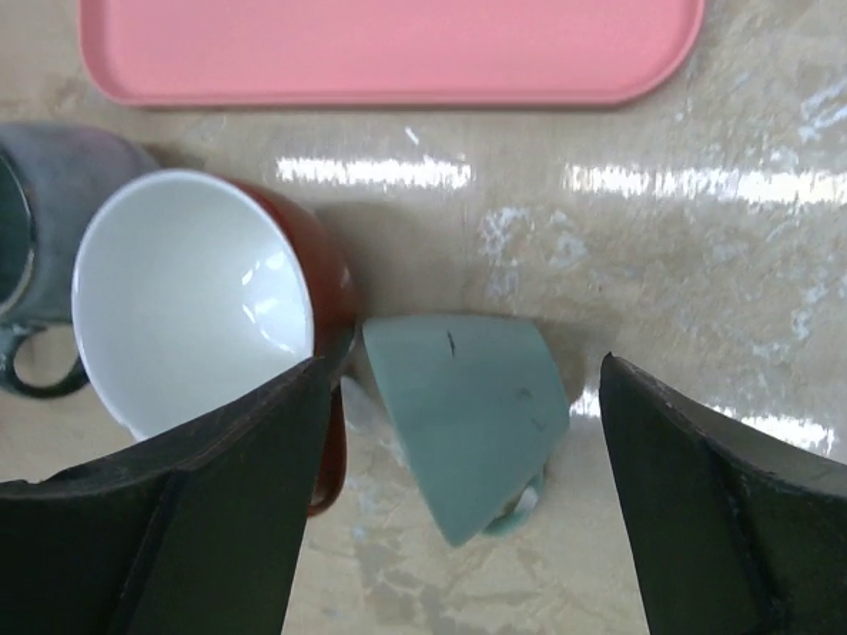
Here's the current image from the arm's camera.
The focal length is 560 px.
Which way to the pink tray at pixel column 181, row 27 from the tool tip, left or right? Left
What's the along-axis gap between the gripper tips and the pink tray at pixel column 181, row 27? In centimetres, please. 21 cm
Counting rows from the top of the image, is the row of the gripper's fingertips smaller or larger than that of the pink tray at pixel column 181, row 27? Larger
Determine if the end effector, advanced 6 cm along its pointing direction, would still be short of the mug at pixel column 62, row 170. Yes
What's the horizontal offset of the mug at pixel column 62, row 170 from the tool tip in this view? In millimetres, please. 167 mm to the left
